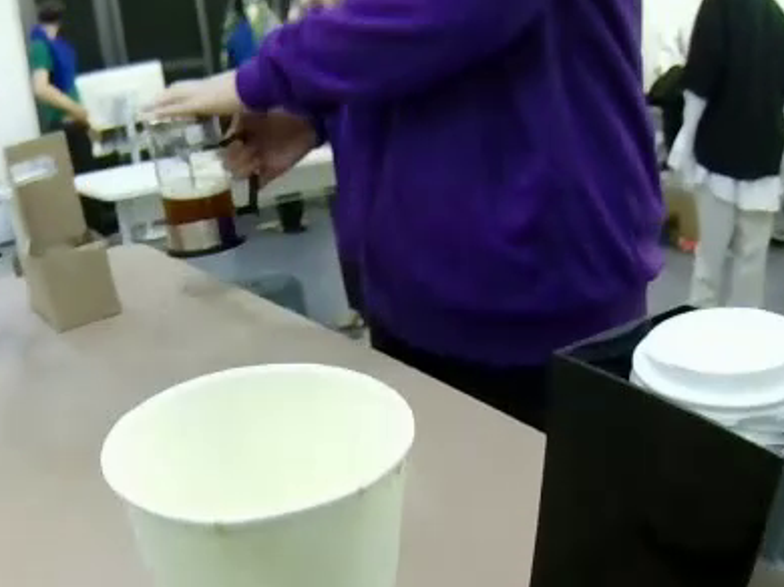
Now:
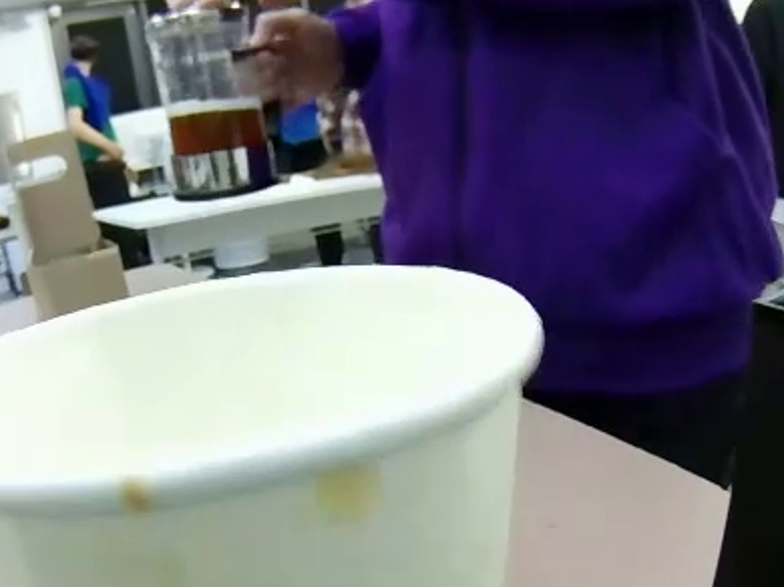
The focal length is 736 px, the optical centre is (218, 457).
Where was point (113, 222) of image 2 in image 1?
[85, 192]
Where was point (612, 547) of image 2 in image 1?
[494, 504]
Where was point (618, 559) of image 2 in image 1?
[497, 512]
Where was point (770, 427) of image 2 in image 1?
[565, 432]
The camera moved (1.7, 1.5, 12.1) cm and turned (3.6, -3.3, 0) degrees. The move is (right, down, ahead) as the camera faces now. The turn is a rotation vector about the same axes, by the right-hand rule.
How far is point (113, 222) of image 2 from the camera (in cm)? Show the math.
Same point in image 1: (85, 192)
Lens distortion: too large to triangulate
Depth by eye ~ 194.9 cm
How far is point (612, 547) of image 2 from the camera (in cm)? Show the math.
Same point in image 1: (494, 504)
Lens distortion: too large to triangulate
Depth by eye ~ 29.3 cm
